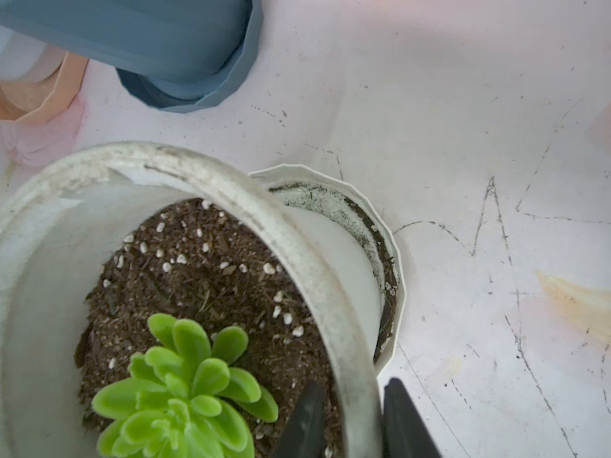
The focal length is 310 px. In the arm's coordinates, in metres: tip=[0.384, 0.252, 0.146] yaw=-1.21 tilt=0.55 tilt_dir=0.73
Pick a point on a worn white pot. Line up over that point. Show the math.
Worn white pot: pixel (27, 452)
Spot straight below the gripper: (351, 396)
Offset right in the picture ≈ -0.139 m
Offset up in the picture ≈ -0.040 m
Picture right, in the arm's axes = (cos(yaw), sin(yaw)) = (cos(-1.21), sin(-1.21)) = (0.353, -0.936)
Picture up, in the arm's axes = (-sin(yaw), cos(yaw)) = (0.936, 0.353)
Move = offset right × picture right + offset up × picture up = -0.139 × (0.353, -0.936) + (-0.040) × (0.936, 0.353) = (-0.087, 0.116) m
Target = tip + move = (0.384, 0.252) + (-0.087, 0.116) = (0.297, 0.368) m
Distance to move = √((-0.087)² + 0.116²) = 0.145 m
Already lined up (within 0.02 m)? 0.145 ≥ 0.02, so no
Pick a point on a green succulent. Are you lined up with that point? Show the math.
Green succulent: pixel (177, 427)
Spot straight below the gripper: (351, 396)
Offset right in the picture ≈ -0.062 m
Offset up in the picture ≈ -0.018 m
Picture right, in the arm's axes = (cos(yaw), sin(yaw)) = (cos(-1.21), sin(-1.21)) = (0.353, -0.936)
Picture up, in the arm's axes = (-sin(yaw), cos(yaw)) = (0.936, 0.353)
Move = offset right × picture right + offset up × picture up = -0.062 × (0.353, -0.936) + (-0.018) × (0.936, 0.353) = (-0.039, 0.052) m
Target = tip + move = (0.384, 0.252) + (-0.039, 0.052) = (0.345, 0.304) m
Distance to move = √((-0.039)² + 0.052²) = 0.065 m
Lined up (within 0.02 m)? 0.065 ≥ 0.02, so no
